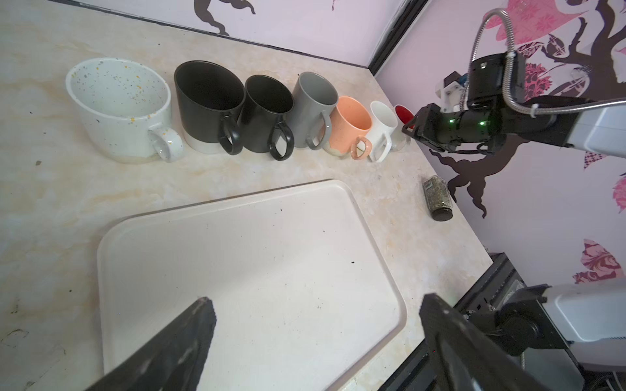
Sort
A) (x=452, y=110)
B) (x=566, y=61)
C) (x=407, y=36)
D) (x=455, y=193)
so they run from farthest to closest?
(x=407, y=36)
(x=455, y=193)
(x=566, y=61)
(x=452, y=110)

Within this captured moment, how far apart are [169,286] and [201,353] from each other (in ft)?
0.70

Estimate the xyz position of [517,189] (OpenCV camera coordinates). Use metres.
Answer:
(0.540, 0.010, 0.586)

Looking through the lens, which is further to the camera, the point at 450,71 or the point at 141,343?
the point at 450,71

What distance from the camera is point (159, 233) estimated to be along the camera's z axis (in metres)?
0.28

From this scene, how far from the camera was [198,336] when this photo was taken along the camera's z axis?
0.09 meters

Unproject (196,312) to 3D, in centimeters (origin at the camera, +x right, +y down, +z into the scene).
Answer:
(-4.7, 4.6, 8.6)

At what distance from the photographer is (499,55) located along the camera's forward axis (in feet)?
1.08

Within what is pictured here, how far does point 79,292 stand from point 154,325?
7.8 cm

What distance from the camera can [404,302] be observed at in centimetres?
38.3

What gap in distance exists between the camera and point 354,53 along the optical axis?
79.0 cm

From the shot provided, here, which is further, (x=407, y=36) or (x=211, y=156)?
(x=407, y=36)

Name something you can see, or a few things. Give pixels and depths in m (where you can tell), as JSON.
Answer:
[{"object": "speckled mug", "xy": [118, 108], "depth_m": 0.300}, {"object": "grey mug", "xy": [313, 105], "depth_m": 0.371}, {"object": "smaller black mug", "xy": [268, 111], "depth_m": 0.329}, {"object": "larger black mug", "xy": [207, 101]}, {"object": "spice jar", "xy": [437, 199], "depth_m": 0.549}, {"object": "cream tray", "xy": [237, 271], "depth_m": 0.295}]

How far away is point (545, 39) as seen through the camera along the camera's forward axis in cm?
50.6

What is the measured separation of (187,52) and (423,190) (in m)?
0.63

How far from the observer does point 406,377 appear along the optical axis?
33.4cm

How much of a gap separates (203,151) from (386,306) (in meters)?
0.39

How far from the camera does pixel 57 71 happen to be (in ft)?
1.03
